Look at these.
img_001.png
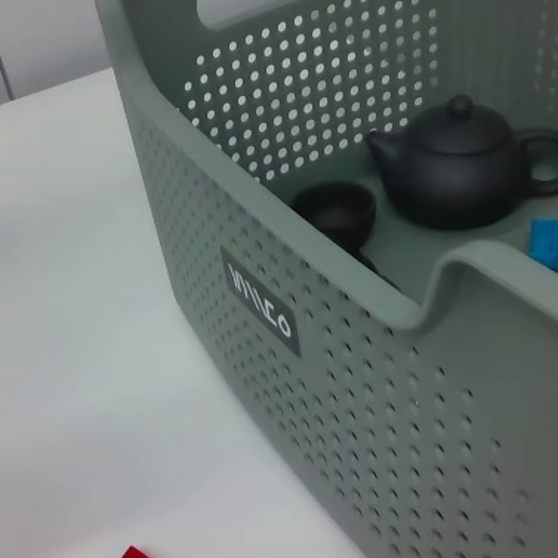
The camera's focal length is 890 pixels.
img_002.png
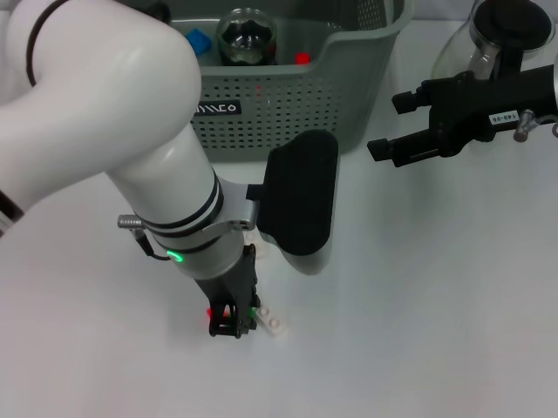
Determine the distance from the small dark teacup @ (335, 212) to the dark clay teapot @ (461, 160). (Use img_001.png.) From the small dark teacup @ (335, 212) to the dark clay teapot @ (461, 160) it is 0.07 m.
